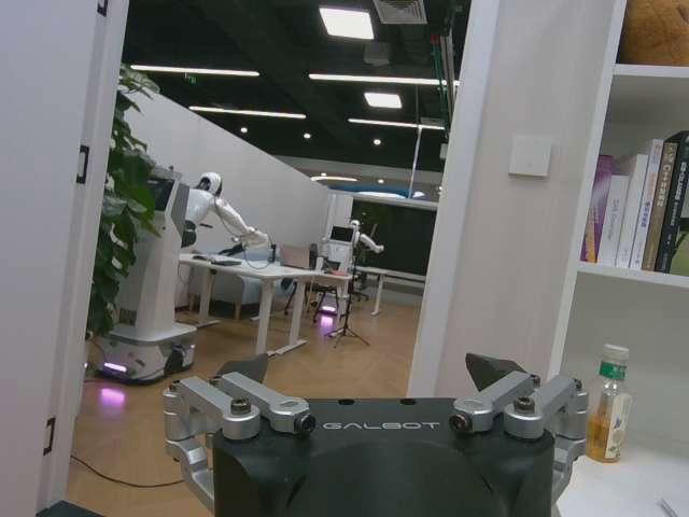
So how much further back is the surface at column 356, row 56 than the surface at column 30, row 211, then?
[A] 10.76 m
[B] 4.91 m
[B] 4.91 m
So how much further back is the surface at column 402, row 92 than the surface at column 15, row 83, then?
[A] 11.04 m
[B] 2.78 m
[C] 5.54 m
[C] 5.54 m
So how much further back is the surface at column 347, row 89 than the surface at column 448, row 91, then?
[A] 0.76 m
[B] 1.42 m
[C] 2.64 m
[B] 1.42 m
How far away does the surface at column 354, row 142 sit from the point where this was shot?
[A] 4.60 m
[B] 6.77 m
[B] 6.77 m
